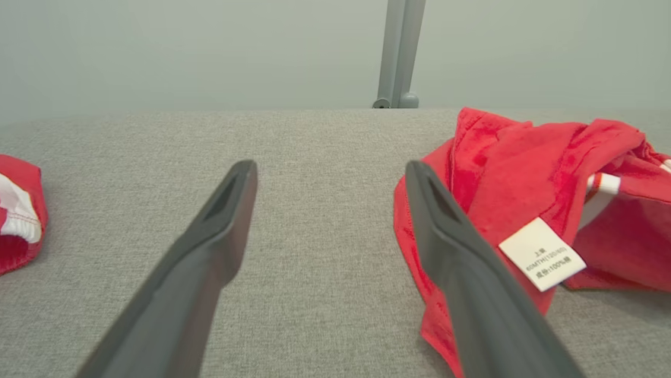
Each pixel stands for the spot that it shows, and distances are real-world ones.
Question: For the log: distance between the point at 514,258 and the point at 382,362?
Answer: I get 8.5 centimeters.

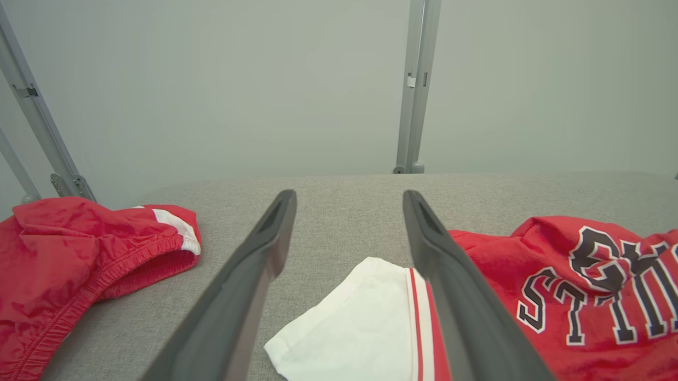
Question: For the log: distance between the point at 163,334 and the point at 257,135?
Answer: I get 59.0 centimeters.

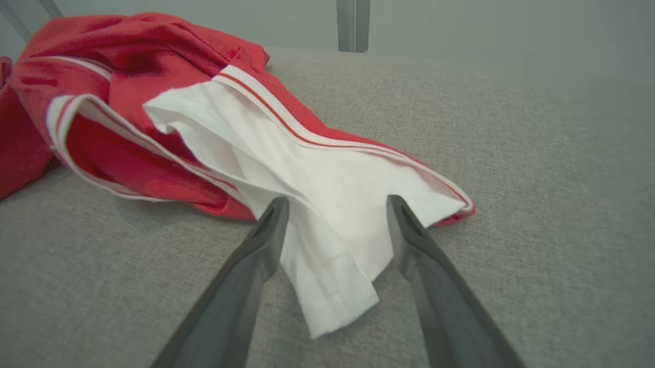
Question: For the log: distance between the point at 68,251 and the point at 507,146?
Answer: I get 28.6 centimeters.

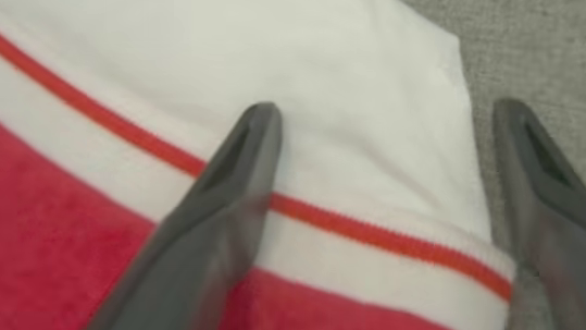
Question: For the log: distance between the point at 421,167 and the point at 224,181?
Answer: I get 3.5 centimeters.

